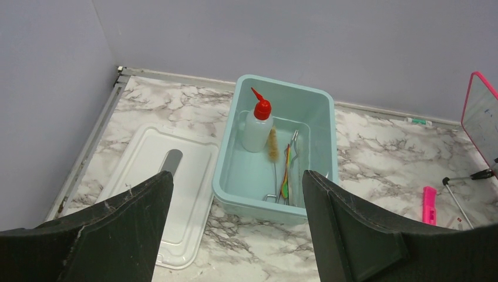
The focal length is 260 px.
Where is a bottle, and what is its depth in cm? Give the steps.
Position in the image: (258, 120)
Endpoints: (246, 118), (272, 123)
Apparent size = √((272 − 246)² + (123 − 118)²) = 26 px
Actual size ≈ 5.8 cm
Depth = focal length × actual size ÷ apparent size = 260 × 5.8 ÷ 26 = 58.0 cm
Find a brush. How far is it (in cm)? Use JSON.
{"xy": [275, 150], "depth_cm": 61.3}
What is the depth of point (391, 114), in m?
0.770
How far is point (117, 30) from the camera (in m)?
0.617
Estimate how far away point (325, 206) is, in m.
0.108
